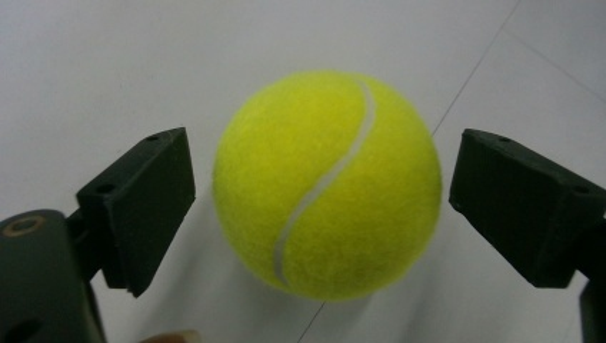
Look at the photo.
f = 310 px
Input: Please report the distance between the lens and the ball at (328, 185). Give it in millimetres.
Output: 64 mm.
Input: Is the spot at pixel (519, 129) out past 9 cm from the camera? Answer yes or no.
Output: Yes.
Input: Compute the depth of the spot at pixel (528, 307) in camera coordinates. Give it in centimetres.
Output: 12.8 cm.
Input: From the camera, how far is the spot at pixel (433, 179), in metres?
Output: 0.075 m.
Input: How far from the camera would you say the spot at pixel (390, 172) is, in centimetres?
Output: 6.6 cm.
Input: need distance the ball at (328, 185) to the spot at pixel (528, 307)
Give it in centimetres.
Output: 12.2 cm.
